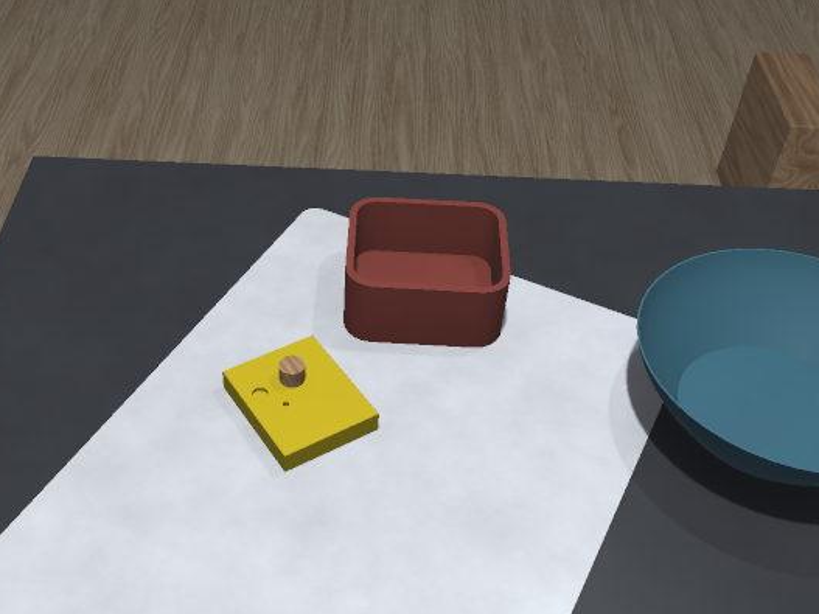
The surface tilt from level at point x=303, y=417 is 0°.
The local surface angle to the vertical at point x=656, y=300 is 26°.
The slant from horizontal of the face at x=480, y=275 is 0°.
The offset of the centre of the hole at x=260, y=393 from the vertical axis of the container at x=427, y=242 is 16.9 centimetres.
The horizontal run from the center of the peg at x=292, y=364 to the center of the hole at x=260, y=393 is 2.6 centimetres.
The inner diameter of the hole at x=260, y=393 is 1.1 centimetres.
